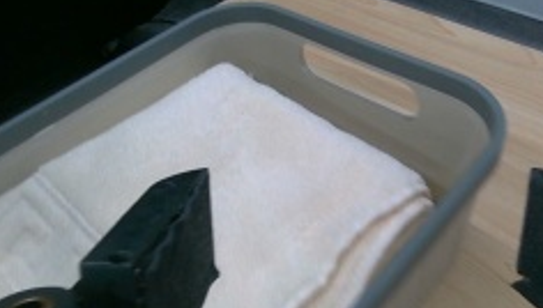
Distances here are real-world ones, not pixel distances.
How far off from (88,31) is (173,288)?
1000 millimetres

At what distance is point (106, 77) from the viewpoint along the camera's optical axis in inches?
10.76

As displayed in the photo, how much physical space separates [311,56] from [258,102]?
81 mm

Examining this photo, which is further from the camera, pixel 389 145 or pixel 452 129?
pixel 389 145

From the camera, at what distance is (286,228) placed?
0.732 ft

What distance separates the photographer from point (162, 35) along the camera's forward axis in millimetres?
289

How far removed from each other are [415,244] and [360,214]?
56mm

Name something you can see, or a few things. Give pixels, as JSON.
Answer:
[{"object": "towel", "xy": [219, 171]}]

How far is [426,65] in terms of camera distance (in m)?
0.234

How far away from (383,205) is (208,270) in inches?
5.38

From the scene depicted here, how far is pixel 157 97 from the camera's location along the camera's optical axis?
29.8cm

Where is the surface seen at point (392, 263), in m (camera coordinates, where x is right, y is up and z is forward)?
(0.040, -0.036, 0.159)

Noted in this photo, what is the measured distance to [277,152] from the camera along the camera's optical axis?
25.1 cm

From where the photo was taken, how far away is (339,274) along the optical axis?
0.204 metres

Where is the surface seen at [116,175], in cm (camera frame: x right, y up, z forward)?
(-7.3, -1.1, 24.7)

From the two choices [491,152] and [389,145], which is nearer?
[491,152]

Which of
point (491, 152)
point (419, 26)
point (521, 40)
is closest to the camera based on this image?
point (491, 152)

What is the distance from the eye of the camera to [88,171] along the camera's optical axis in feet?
0.824
